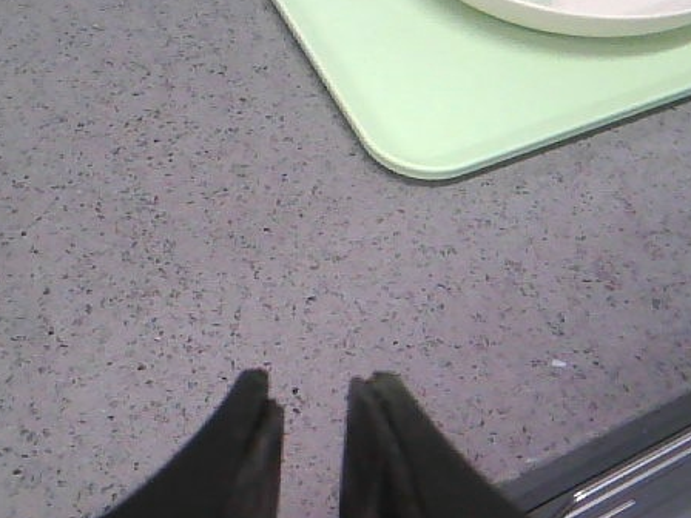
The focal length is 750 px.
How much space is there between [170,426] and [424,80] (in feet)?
0.696

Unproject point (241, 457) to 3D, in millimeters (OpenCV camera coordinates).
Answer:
(-12, 23, 89)

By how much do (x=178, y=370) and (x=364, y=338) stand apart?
0.244 ft

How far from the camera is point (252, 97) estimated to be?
0.376 meters

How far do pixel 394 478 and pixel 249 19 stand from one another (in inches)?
14.21

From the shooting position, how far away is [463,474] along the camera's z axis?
3.46 inches

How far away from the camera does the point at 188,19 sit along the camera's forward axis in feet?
1.339

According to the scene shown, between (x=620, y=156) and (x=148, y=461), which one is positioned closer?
(x=148, y=461)

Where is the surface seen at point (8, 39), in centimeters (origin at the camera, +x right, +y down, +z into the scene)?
(-17.7, -11.5, 39.4)

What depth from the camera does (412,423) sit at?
99 millimetres

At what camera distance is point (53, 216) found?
13.04 inches

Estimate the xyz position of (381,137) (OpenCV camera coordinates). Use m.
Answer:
(0.017, -0.057, 0.357)

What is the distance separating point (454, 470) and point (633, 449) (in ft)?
0.758

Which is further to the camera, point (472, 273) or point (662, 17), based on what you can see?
point (662, 17)

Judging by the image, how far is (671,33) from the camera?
410mm

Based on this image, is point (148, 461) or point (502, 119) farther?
point (502, 119)

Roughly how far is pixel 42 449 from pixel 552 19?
306 mm

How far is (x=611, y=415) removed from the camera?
29.0 centimetres

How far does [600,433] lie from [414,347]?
75 millimetres

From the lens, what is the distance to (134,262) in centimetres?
32.0

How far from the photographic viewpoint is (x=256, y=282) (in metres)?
0.316

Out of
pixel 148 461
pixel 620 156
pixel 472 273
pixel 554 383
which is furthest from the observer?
pixel 620 156

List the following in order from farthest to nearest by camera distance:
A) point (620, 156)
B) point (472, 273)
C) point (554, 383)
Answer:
point (620, 156) → point (472, 273) → point (554, 383)
